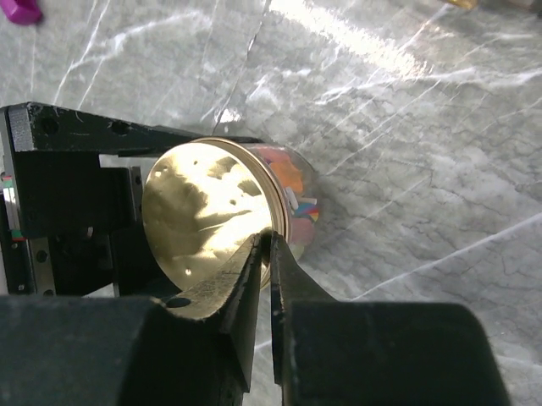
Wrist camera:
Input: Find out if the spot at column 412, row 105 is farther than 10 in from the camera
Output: no
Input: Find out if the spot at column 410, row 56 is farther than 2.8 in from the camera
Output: yes
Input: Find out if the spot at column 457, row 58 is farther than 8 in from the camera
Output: no
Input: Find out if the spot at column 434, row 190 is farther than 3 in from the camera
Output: yes
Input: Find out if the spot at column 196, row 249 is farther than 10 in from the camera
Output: no
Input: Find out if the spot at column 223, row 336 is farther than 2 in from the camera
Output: yes
